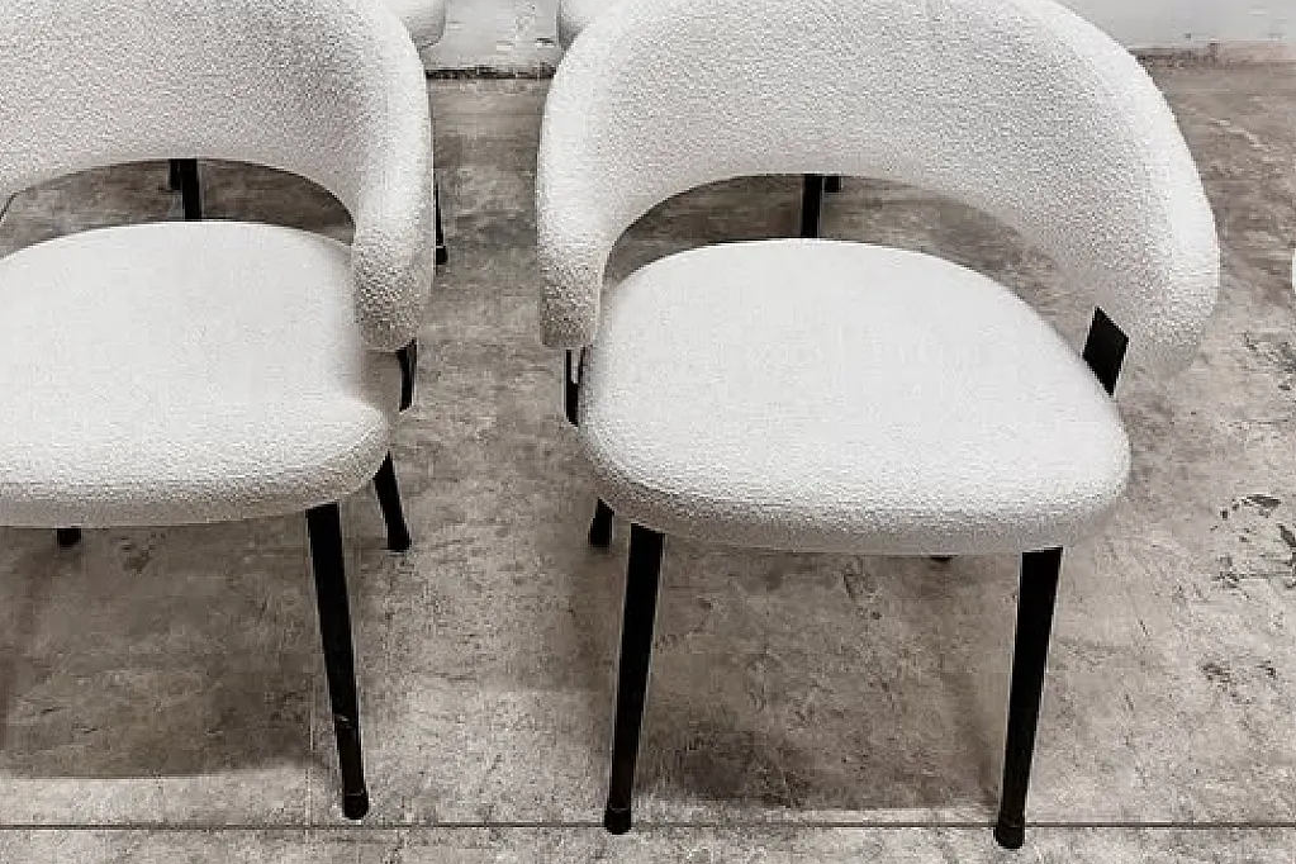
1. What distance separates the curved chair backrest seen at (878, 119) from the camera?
It's 195 cm away.
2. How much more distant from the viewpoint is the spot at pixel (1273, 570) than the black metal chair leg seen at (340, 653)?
Around 32 cm deeper.
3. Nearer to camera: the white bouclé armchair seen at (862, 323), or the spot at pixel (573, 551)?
The white bouclé armchair seen at (862, 323).
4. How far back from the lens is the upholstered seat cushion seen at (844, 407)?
177 cm or so.
